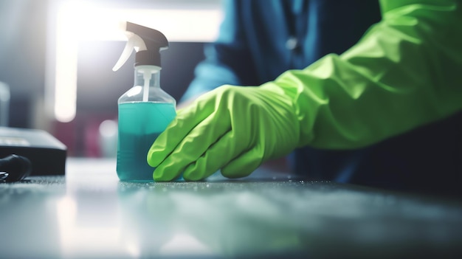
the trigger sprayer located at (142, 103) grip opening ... 6.5 cm
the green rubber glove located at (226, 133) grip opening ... 10.6 cm
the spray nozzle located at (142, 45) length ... 7.0 cm
